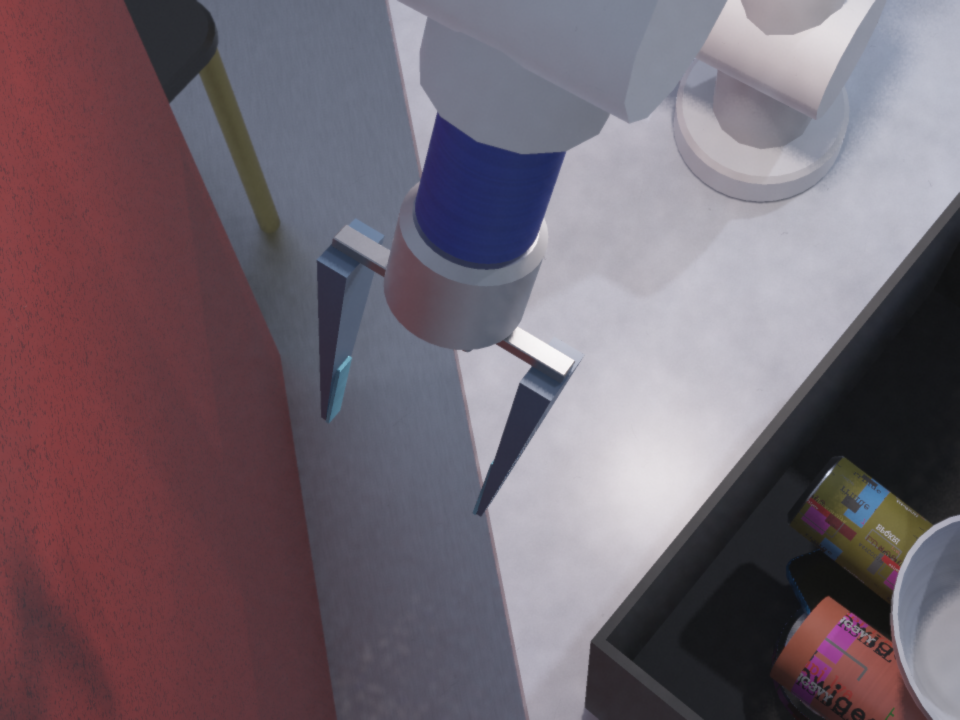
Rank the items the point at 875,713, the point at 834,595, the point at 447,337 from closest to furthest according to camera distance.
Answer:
1. the point at 447,337
2. the point at 875,713
3. the point at 834,595

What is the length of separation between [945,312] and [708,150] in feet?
0.644

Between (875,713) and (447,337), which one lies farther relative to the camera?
(875,713)

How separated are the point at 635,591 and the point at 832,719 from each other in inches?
6.42

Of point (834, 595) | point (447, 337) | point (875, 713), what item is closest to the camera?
point (447, 337)

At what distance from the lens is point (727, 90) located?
1120mm

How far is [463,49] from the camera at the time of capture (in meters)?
0.543

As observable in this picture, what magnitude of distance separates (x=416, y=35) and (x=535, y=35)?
2.472 ft

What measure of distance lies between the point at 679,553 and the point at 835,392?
0.206 meters

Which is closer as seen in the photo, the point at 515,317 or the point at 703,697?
the point at 515,317

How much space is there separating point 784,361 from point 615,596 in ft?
0.658

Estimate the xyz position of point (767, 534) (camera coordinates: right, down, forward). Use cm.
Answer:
(18.8, 11.4, 109.9)

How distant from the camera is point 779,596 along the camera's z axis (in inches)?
42.68

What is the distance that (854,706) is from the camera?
0.930 meters

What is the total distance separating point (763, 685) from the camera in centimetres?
106.5

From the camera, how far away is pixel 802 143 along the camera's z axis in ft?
3.809

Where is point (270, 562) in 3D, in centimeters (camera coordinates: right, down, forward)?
(-19.8, 19.2, 158.8)

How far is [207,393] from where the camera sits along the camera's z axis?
54.47 inches

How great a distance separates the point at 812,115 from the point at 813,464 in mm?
230

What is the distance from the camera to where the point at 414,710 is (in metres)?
1.928

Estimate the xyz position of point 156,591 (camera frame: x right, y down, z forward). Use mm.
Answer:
(-194, 139, 1007)

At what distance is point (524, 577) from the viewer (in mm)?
1099
